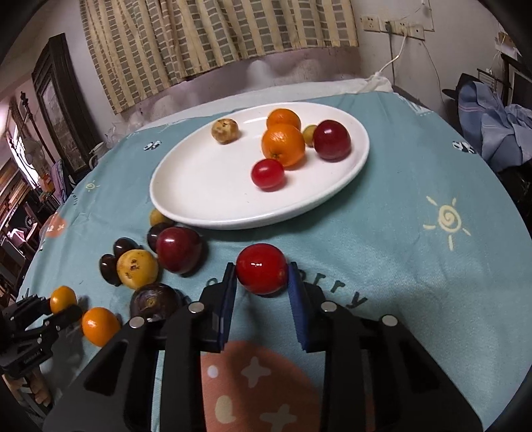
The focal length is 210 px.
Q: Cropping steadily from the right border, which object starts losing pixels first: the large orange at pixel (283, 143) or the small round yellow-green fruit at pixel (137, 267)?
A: The large orange
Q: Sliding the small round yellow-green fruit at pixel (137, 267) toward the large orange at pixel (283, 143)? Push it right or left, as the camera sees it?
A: Right
